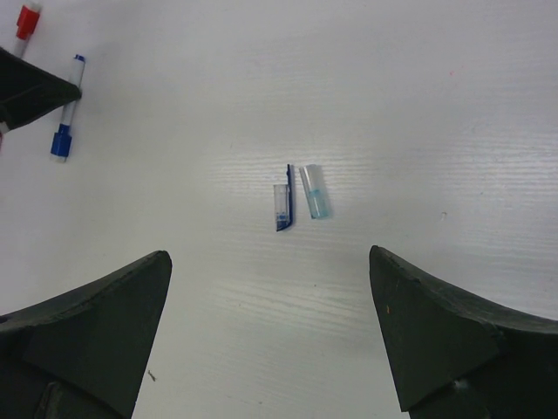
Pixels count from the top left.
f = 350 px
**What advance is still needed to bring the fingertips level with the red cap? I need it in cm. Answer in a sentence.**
In the pointing direction, the distance still to close between the jaws and the red cap is 31.6 centimetres.

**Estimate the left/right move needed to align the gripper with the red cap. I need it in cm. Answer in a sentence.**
The lateral shift required before the jaws line up with the red cap is 26.6 centimetres left.

